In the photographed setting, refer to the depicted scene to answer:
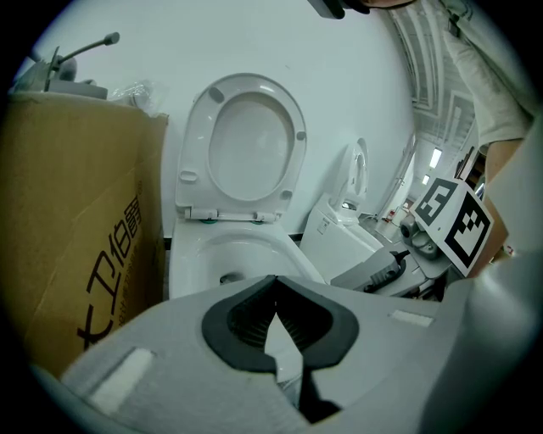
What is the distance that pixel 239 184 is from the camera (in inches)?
14.01

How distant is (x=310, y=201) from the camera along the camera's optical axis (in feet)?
3.09

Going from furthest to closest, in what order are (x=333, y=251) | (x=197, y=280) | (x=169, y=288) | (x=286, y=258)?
1. (x=333, y=251)
2. (x=286, y=258)
3. (x=197, y=280)
4. (x=169, y=288)

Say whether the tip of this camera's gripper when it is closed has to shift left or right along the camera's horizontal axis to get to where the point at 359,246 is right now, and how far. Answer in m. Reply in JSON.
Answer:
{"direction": "right", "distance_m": 0.507}

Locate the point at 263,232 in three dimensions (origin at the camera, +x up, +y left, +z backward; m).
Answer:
(-0.061, 0.030, -0.426)

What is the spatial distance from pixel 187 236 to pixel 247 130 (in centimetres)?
31.6

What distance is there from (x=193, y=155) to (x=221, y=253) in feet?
0.98

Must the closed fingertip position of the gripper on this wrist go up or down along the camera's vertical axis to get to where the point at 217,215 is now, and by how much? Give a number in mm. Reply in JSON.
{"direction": "up", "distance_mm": 50}

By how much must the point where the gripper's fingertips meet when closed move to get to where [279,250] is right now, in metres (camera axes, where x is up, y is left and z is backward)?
(-0.070, -0.017, -0.321)

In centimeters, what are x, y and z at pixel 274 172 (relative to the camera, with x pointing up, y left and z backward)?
(13.3, -0.7, -39.1)

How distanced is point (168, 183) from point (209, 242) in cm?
34.9

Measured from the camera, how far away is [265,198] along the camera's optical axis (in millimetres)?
407

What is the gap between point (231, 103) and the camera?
24.3cm

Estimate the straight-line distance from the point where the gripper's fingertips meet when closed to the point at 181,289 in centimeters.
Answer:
19.5

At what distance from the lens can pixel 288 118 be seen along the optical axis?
325 mm

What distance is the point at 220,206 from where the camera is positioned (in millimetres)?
350

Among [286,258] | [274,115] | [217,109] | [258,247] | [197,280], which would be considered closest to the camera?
[217,109]

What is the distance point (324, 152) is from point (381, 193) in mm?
1878

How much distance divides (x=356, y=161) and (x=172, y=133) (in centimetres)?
110.2

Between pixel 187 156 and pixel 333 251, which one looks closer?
pixel 187 156

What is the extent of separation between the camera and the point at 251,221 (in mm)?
438

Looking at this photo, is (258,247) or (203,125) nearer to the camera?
(203,125)

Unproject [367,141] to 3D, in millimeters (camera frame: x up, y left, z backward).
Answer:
(663, -857, -898)

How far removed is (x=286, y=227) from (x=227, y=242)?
2.031 feet

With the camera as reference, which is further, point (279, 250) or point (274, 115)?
point (279, 250)

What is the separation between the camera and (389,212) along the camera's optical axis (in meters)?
3.06

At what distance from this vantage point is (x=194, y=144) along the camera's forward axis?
24.0cm
